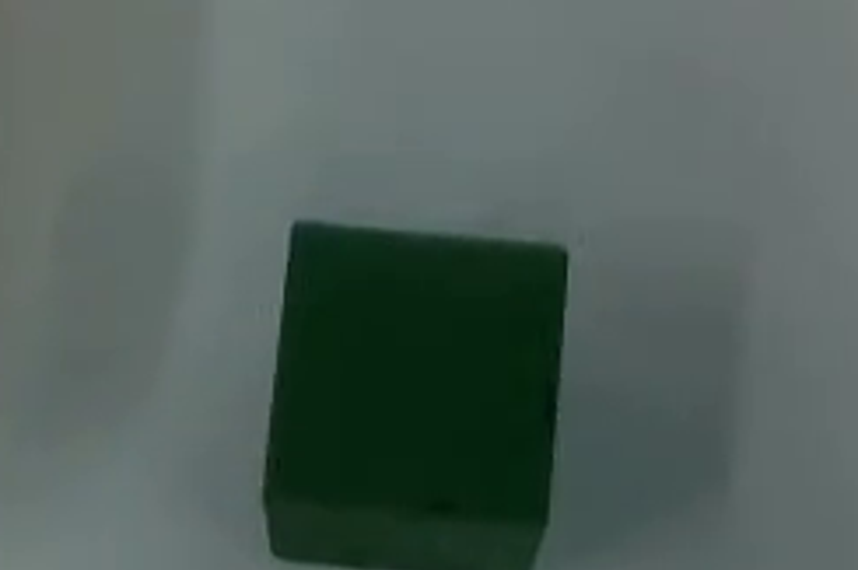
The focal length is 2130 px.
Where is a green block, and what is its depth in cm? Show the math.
Pixel: (421, 347)
Edge pixels: (276, 390), (555, 416)
Size in pixels = sqrt((555 - 276)**2 + (416 - 390)**2) = 280 px
Real size ~ 4.7 cm
Distance = focal length * real size / size in pixels = 2130 * 4.7 / 280 = 35.8 cm
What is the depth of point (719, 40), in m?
0.425
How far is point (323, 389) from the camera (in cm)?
35.9
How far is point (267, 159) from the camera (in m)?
0.422
